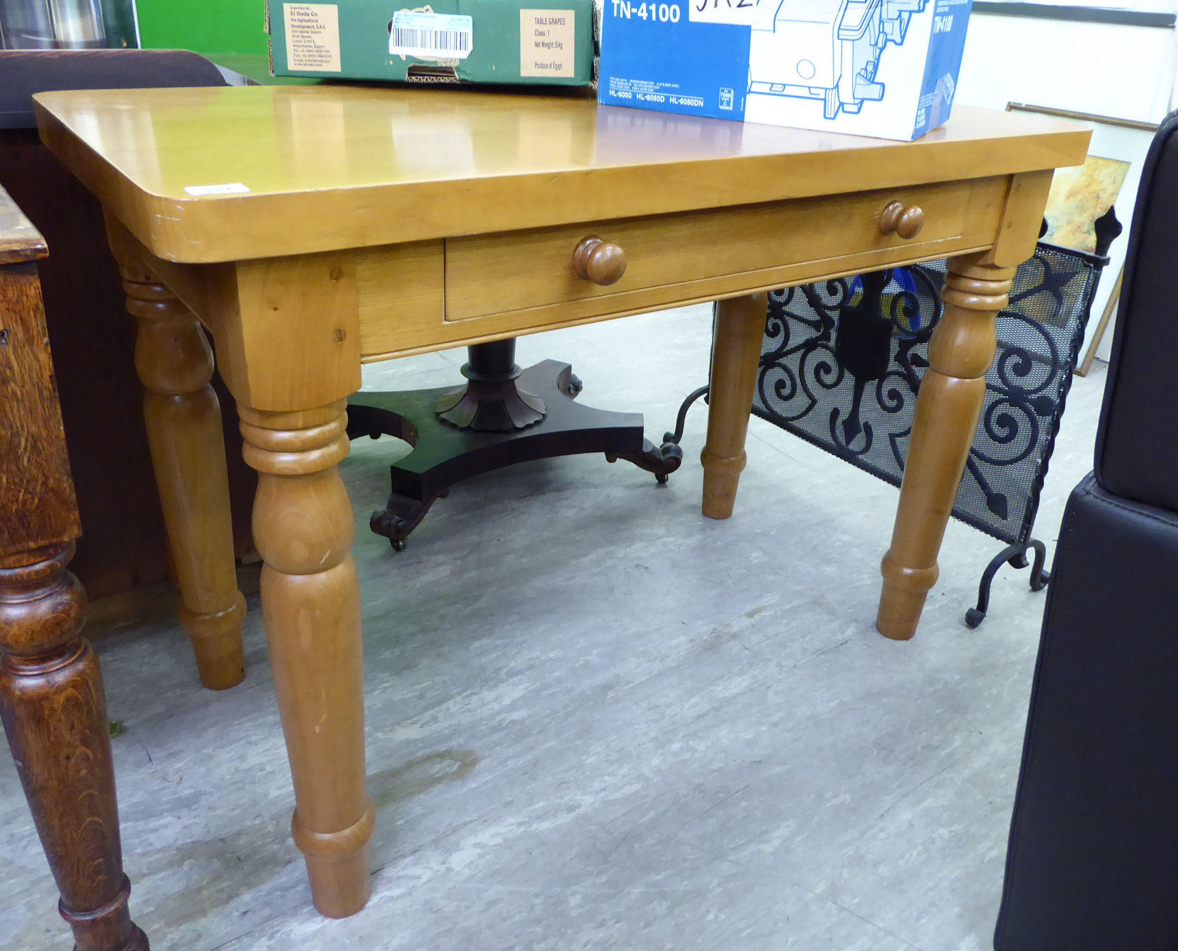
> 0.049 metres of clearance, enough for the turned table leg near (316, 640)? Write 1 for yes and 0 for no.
0
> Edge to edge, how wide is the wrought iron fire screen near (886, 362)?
It measures about 0.69 metres.
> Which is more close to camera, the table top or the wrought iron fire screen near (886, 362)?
I'd say the table top.
